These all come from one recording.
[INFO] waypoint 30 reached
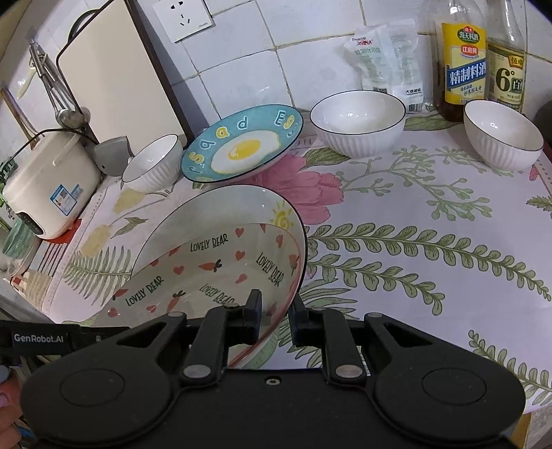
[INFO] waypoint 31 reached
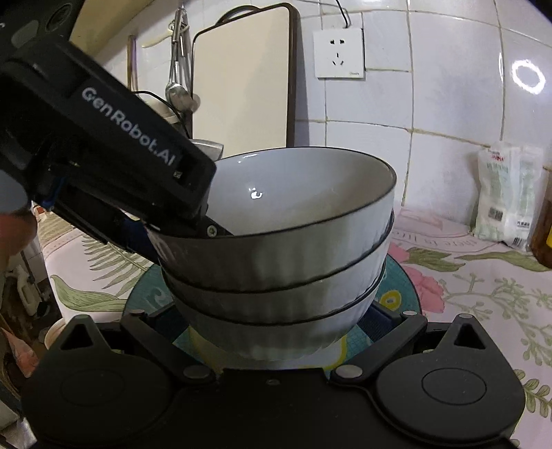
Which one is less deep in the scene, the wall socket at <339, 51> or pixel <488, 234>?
pixel <488, 234>
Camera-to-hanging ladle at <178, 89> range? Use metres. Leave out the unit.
0.482
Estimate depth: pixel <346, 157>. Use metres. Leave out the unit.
0.133
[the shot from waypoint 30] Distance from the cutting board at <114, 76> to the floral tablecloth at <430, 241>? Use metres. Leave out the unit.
0.580
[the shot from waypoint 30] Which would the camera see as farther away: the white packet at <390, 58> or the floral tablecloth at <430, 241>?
white packet
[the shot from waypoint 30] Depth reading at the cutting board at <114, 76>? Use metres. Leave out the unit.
0.357
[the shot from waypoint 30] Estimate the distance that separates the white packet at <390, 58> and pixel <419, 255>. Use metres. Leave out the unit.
0.281
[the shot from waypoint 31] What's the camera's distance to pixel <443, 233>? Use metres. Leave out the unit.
0.305
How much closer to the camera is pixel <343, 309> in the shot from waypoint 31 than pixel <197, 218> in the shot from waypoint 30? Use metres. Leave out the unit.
0.208
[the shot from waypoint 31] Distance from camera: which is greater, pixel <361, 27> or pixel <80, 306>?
pixel <361, 27>
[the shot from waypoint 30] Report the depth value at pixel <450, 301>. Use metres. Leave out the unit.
0.170
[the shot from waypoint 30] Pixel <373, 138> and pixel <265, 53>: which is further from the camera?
pixel <265, 53>
